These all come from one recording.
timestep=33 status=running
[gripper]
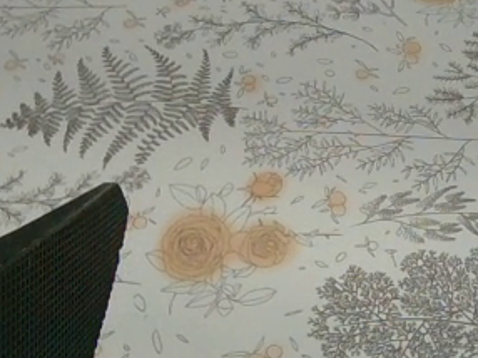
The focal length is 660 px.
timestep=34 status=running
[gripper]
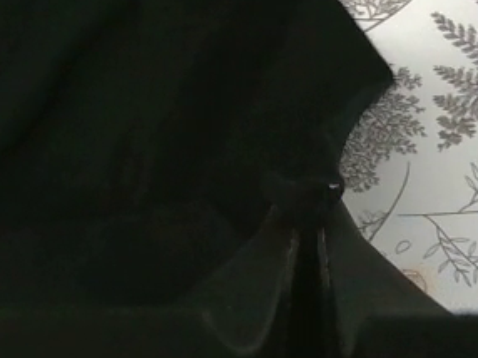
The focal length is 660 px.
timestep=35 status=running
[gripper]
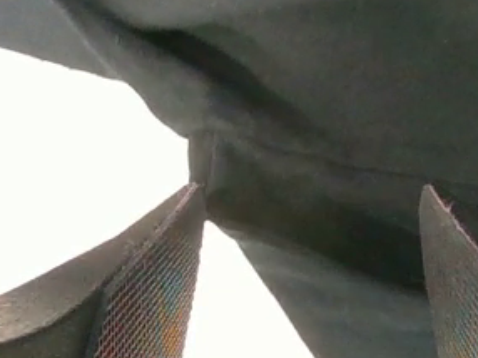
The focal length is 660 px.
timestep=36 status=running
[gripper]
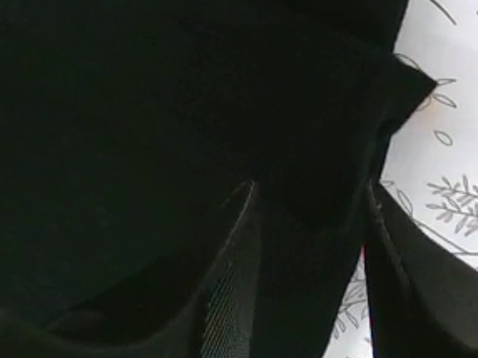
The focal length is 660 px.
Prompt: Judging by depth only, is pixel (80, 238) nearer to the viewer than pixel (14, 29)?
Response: no

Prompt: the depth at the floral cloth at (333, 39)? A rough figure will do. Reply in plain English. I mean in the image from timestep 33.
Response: It's about 46 cm away.

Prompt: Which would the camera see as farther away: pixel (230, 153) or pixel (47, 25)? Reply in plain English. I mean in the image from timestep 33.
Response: Pixel (47, 25), it's more distant.

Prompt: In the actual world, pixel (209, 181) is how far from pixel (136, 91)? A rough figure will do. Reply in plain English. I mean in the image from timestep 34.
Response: Roughly 5 cm in a straight line.

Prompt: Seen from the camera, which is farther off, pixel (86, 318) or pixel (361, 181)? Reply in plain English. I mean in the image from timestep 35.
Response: Pixel (361, 181) is more distant.

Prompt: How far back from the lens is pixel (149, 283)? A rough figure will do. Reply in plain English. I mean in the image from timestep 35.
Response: Depth: 11 cm.

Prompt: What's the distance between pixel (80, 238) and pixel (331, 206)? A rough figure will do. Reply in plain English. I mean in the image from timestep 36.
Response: Estimated: 8 cm.

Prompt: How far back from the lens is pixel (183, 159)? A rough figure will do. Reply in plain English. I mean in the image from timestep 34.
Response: About 27 cm from the camera.

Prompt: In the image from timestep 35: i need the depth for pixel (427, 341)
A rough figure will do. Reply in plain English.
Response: Looks like 17 cm.

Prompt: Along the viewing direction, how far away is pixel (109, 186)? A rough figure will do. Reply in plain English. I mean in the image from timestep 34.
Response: About 28 cm.

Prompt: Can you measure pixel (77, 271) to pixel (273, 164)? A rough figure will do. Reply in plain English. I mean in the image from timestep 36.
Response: My estimate is 8 cm.

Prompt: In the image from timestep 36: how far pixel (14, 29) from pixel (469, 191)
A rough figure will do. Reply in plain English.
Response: ~14 cm

